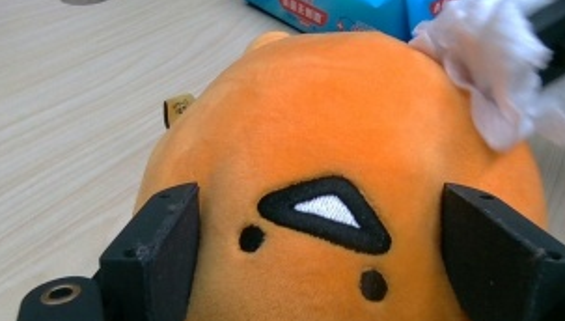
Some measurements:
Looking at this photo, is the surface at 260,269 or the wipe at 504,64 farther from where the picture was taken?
wipe at 504,64

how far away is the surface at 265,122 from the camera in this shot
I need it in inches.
3.7

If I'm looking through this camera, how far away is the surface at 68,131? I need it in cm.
24.5

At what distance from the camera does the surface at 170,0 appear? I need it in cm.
40.9

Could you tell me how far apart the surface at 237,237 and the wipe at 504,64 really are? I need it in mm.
85

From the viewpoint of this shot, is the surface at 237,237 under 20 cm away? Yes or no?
yes

